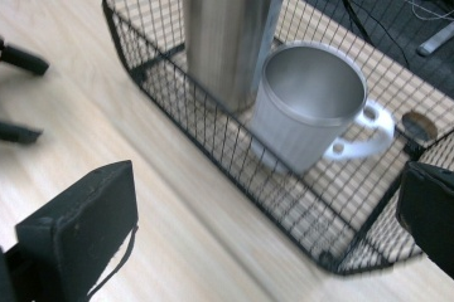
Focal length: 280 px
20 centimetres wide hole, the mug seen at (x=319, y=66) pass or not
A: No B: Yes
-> B
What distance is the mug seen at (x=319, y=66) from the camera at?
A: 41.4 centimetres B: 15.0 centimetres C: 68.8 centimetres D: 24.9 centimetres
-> D
